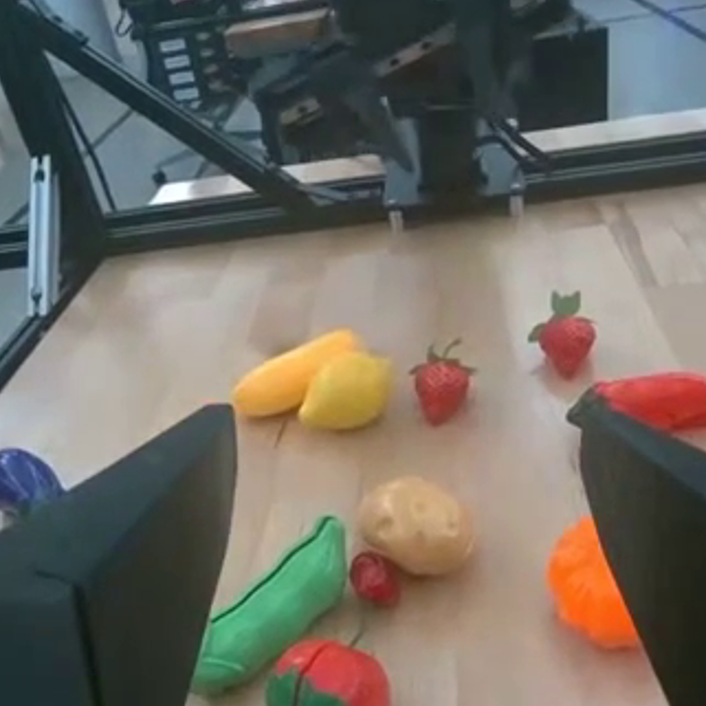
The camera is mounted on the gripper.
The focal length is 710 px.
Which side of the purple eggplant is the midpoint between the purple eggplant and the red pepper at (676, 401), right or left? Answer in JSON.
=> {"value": "right"}
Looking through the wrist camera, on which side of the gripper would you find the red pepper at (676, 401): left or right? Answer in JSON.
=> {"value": "right"}
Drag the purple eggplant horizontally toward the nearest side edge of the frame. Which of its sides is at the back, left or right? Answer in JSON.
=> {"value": "right"}
